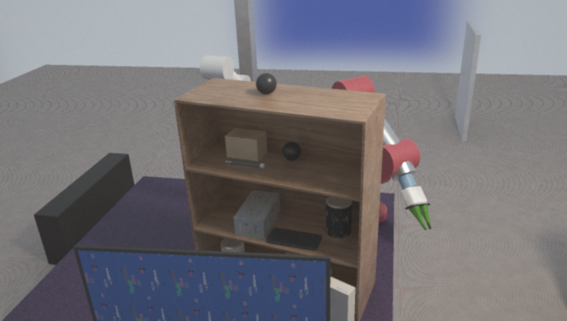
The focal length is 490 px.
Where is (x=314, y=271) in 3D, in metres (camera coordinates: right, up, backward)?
(0.064, -0.228, -1.001)

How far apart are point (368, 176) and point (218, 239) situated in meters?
0.639

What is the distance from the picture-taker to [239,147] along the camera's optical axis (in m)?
1.424

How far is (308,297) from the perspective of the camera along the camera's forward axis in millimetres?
1033

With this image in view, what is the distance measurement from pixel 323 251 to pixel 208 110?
0.536 meters

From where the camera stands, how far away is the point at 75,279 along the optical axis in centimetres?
162.4

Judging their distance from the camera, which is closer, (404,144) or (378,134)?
(378,134)

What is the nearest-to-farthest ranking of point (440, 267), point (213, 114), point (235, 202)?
point (213, 114) < point (235, 202) < point (440, 267)

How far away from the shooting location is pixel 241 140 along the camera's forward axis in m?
1.412

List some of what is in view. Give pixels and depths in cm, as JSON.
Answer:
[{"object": "marker", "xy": [246, 163], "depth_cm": 139.3}, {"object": "box", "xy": [257, 214], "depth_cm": 143.3}, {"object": "ball", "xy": [266, 83], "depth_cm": 128.7}]

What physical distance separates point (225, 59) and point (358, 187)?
61.1 cm

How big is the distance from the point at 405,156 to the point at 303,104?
56.2 cm

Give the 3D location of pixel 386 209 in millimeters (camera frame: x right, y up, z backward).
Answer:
(393, -188, -1877)

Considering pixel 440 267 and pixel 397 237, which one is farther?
pixel 397 237

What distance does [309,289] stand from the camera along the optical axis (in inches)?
40.27

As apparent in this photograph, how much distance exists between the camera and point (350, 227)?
4.625 feet

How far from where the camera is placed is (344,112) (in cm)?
117.7

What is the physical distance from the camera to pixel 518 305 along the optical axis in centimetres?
231.6
